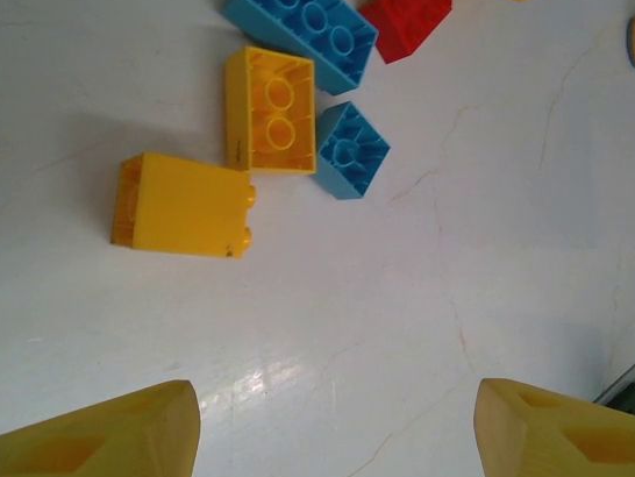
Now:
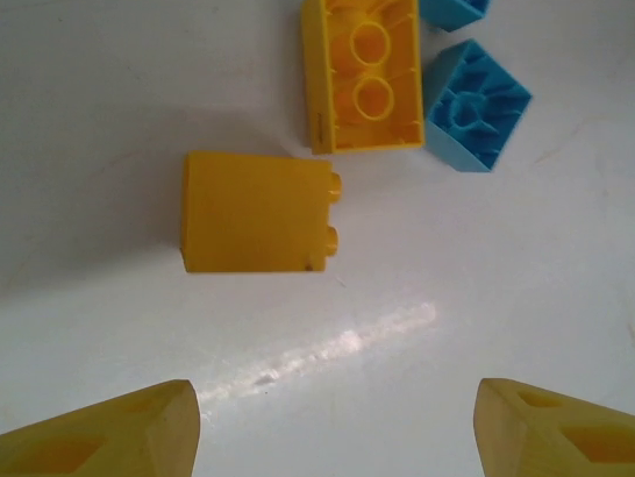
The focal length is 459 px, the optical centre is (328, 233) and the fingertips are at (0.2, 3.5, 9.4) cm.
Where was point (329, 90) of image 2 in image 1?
[249, 123]
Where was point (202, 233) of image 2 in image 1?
[149, 217]
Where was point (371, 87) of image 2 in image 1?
[279, 125]
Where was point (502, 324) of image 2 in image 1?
[370, 322]
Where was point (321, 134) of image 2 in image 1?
[239, 156]
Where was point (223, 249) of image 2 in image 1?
[165, 232]
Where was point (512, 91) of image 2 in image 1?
[377, 142]
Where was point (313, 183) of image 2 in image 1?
[237, 188]
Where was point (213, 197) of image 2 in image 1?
[160, 189]
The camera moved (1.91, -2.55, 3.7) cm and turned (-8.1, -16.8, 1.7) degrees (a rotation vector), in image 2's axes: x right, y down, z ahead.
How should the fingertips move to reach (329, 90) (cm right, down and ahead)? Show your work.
Match in image 1: (249, 123)
Lens distortion: small
With the camera's turn undone = (249, 123) rotated by (8.1, 16.8, -1.7) degrees = (380, 53)
Shift in x = 380 - 329 = 51 px
Pixels from centre = 380 - 328 = 52 px
Depth = (focal length * move right - pixels from centre * move ahead) / shift = (459 * 1.91 - 52 * 3.7) / 51 = (876.69 - 192.4) / 51 = 684.29 / 51 = 13.4 cm
Right of the camera = (x - centre x) * depth / focal length = (329 - 328) * 13.4 / 459 = 0.0 cm
Down from the camera = (y - centre y) * depth / focal length = (90 - 233) * 13.4 / 459 = -4.2 cm
Offset = (right, down, depth) - fingertips = (0.0, -4.2, 13.4) - (0.2, 3.5, 9.4) = (-0.2, -7.7, 4.0) cm
Between the fingers? no
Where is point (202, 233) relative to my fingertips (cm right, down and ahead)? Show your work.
Match in image 1: (149, 217)
Lens distortion: small
With the camera's turn undone = (149, 217) rotated by (8.1, 16.8, -1.7) degrees = (289, 157)
Shift in x = 289 - 202 = 87 px
Pixels from centre = 289 - 328 = -39 px
Depth = (focal length * move right - pixels from centre * move ahead) / shift = (459 * 1.91 - (-39) * 3.7) / 87 = (876.69 - (-144.3)) / 87 = 1020.99 / 87 = 11.7 cm
Right of the camera = (x - centre x) * depth / focal length = (202 - 328) * 11.7 / 459 = -3.2 cm
Down from the camera = (y - centre y) * depth / focal length = (233 - 233) * 11.7 / 459 = 0.0 cm
Offset = (right, down, depth) - fingertips = (-3.2, 0.0, 11.7) - (0.2, 3.5, 9.4) = (-3.4, -3.5, 2.3) cm
Between the fingers? no
